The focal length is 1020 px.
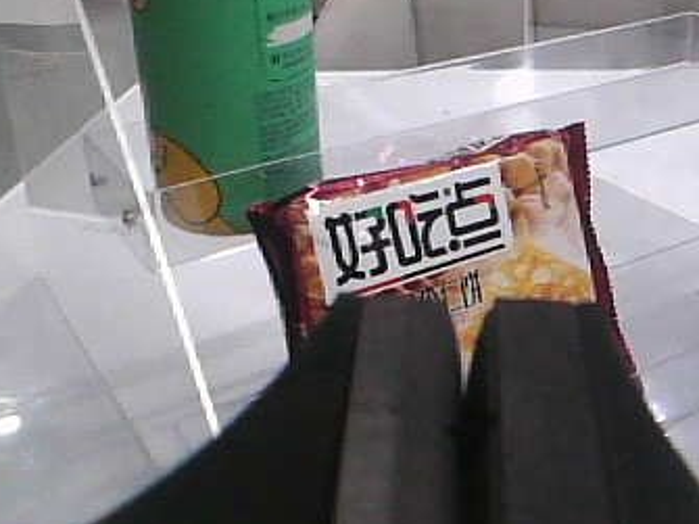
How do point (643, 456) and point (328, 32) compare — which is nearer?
point (643, 456)

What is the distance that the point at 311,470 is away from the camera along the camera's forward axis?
0.081 metres

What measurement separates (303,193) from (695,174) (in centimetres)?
40.3

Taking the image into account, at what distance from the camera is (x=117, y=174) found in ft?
1.240

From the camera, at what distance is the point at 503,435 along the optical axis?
86mm

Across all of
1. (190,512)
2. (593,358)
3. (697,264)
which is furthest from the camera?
(697,264)

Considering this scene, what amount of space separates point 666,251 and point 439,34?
0.520m

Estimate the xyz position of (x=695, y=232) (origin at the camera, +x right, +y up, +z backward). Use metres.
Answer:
(0.206, 0.016, -0.595)

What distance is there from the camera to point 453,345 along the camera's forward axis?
0.355 feet

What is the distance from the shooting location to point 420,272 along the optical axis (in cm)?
37.1

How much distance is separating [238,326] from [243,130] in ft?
0.601

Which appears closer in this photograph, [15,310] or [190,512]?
[190,512]

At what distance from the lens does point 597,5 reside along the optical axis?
3.361 feet

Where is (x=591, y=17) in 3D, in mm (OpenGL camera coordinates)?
(251, 253, -1029)

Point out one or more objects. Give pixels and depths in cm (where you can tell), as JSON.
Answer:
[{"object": "maroon cracker packet", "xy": [449, 236], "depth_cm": 37.6}, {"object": "clear acrylic shelf", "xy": [489, 84]}]

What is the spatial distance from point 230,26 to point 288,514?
0.305 metres

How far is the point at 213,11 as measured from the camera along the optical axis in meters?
0.358

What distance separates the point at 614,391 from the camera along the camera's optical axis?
9.4 centimetres
